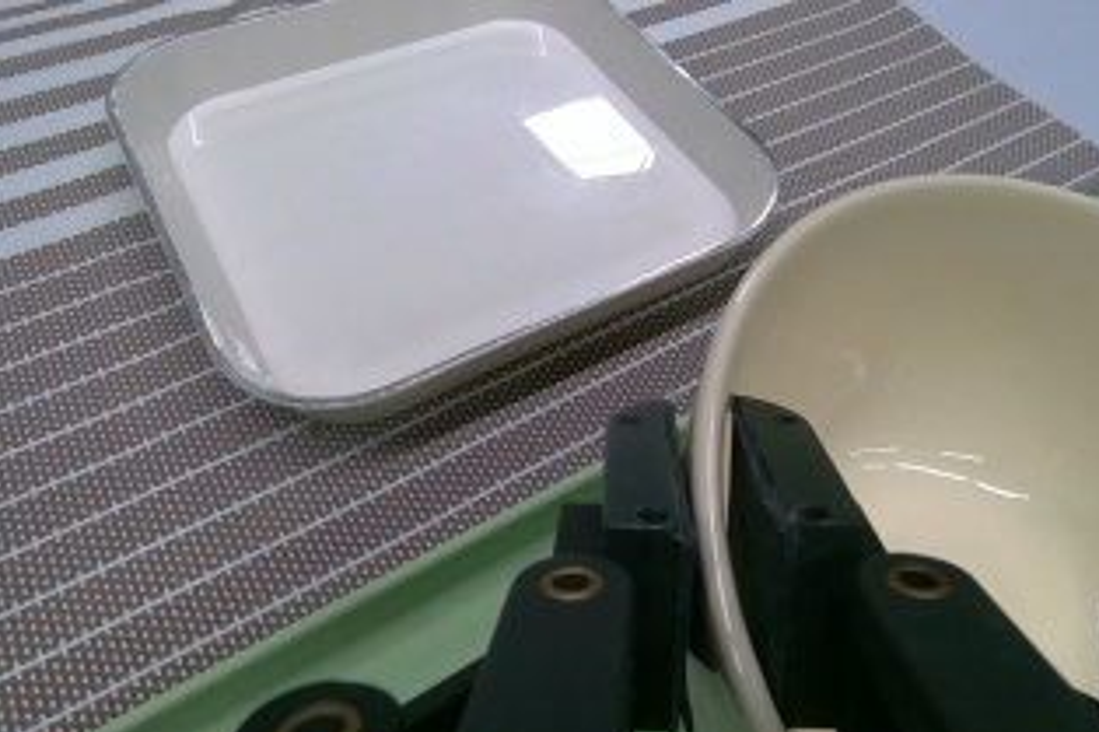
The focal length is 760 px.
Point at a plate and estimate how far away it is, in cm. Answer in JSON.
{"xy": [439, 176], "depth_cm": 22.3}
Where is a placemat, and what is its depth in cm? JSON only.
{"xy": [131, 516], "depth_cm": 16.0}
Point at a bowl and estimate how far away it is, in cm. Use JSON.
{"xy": [1083, 411], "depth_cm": 13.7}
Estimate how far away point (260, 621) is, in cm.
15.0
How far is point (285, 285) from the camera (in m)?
0.196
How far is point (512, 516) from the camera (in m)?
0.152
